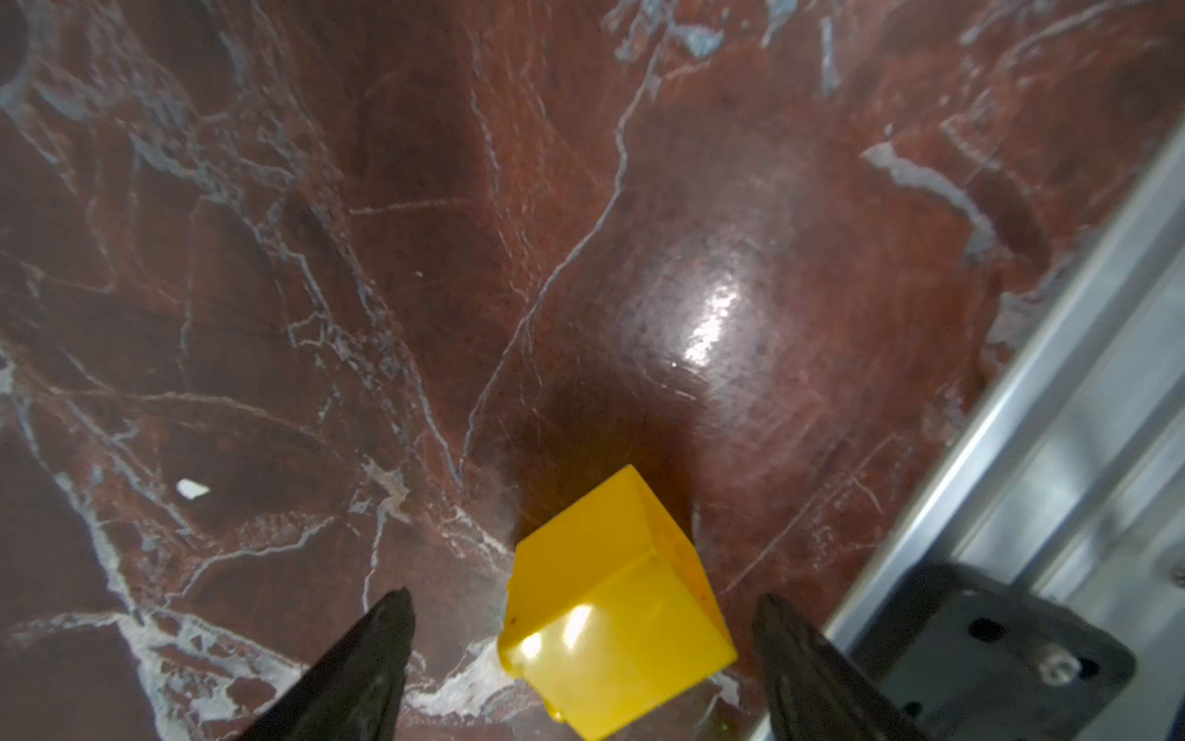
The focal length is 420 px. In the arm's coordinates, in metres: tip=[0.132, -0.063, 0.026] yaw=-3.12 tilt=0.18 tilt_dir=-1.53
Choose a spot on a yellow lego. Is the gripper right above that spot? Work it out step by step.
Yellow lego: at (615, 634)
Spot straight below the gripper: (573, 611)
Gap right in the image ≈ 0.008 m
Gap up in the image ≈ 0.004 m
Image right, in the arm's axes = (cos(yaw), sin(yaw)) = (cos(-3.12), sin(-3.12)) = (-1.000, -0.022)
Image up, in the arm's axes = (-sin(yaw), cos(yaw)) = (0.022, -1.000)
Move = gap right · image right + gap up · image up = 0.008 · (-1.000, -0.022) + 0.004 · (0.022, -1.000) = (-0.008, -0.004) m
Target = tip + move = (0.132, -0.063) + (-0.008, -0.004) = (0.124, -0.067) m
Distance to move = √((-0.008)² + (-0.004)²) = 0.009 m
Lined up (within 0.02 m)? 0.009 < 0.02, so yes
